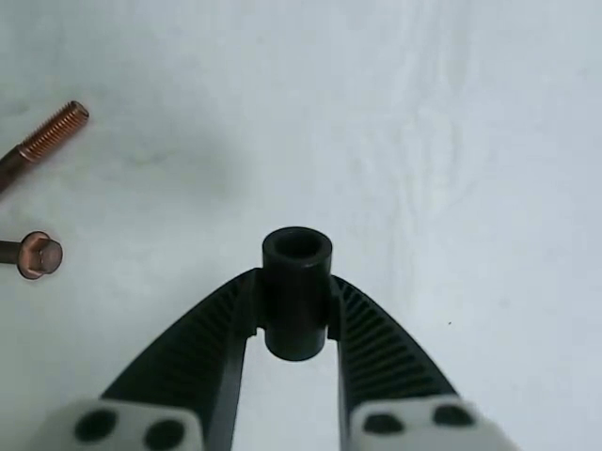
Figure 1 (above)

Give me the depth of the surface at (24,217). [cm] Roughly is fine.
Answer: Approx. 19 cm.
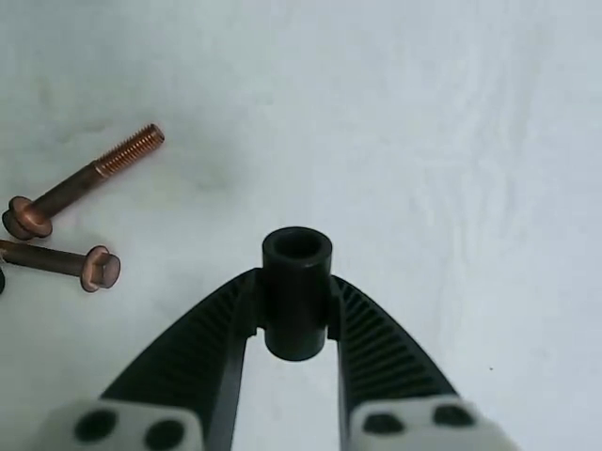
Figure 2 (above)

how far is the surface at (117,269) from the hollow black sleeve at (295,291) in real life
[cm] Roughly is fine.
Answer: Approx. 11 cm.
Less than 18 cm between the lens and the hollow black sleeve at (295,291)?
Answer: Yes.
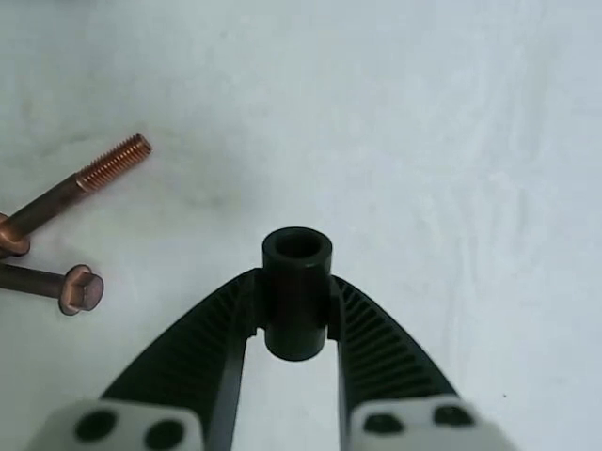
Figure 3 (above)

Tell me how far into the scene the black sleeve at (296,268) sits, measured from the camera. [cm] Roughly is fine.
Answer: Approx. 12 cm.
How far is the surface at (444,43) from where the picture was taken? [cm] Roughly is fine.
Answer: Approx. 17 cm.
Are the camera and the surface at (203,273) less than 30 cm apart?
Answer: Yes.
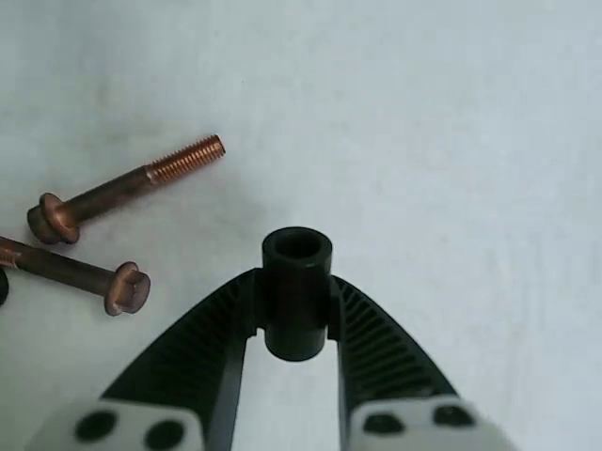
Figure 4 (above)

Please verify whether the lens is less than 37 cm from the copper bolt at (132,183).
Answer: Yes.
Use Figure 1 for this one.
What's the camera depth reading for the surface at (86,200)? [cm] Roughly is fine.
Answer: Approx. 19 cm.
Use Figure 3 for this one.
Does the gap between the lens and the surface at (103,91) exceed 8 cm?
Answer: Yes.
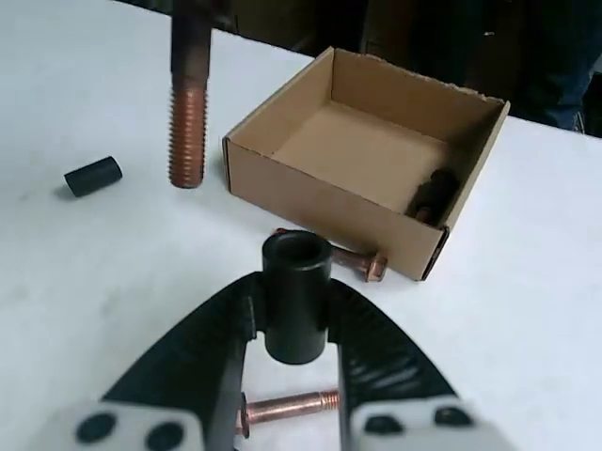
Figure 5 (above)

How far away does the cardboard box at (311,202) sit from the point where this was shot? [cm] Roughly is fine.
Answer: Approx. 27 cm.
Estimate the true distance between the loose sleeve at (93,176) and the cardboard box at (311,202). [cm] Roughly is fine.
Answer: Approx. 15 cm.
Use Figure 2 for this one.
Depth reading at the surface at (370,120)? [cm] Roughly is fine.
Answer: Approx. 18 cm.
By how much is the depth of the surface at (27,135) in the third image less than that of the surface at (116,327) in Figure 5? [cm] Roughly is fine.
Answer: 7 cm.
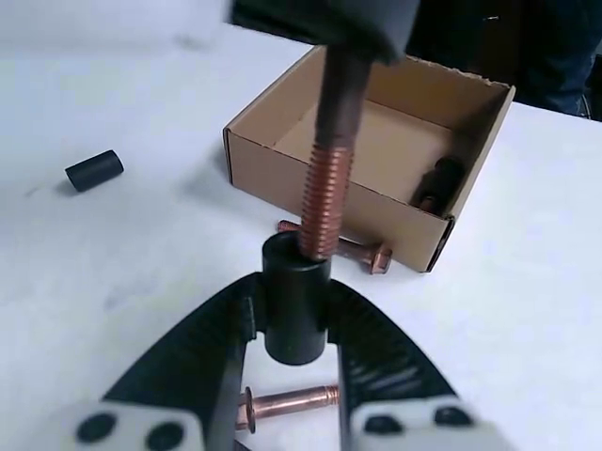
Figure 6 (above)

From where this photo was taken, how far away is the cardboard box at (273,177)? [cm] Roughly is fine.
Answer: Approx. 28 cm.
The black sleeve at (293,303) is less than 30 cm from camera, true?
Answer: Yes.
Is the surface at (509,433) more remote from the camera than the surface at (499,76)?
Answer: No.
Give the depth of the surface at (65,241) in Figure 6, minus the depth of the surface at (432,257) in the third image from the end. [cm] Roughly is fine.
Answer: 10 cm.
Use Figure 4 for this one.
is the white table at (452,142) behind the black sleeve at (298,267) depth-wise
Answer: Yes.
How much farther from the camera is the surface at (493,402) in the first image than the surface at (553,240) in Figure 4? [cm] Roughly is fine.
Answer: 3 cm.
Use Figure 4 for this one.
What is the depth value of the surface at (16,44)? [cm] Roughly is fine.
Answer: Approx. 17 cm.
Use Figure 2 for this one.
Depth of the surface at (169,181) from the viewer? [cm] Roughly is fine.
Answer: Approx. 19 cm.
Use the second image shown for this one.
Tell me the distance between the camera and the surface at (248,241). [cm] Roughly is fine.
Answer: Approx. 19 cm.
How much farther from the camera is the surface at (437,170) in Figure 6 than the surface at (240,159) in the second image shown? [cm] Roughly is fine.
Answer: 12 cm.
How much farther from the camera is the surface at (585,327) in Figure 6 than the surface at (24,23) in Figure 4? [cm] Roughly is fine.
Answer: 8 cm.
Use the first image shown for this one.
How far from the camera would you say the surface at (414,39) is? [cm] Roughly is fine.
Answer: Approx. 17 cm.
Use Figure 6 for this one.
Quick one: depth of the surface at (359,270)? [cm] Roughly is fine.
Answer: Approx. 27 cm.
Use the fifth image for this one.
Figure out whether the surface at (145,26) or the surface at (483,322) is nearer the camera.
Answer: The surface at (483,322).
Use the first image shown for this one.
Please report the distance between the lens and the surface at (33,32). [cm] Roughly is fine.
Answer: Approx. 17 cm.
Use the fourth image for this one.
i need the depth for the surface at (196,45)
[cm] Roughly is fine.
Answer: Approx. 17 cm.
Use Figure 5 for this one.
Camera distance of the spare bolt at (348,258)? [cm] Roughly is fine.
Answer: Approx. 27 cm.
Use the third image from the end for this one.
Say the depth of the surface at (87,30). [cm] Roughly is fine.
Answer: Approx. 17 cm.
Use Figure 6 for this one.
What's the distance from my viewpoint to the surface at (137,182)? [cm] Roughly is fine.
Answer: Approx. 31 cm.
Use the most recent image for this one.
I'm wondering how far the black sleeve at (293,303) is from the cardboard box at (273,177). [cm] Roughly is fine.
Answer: Approx. 16 cm.
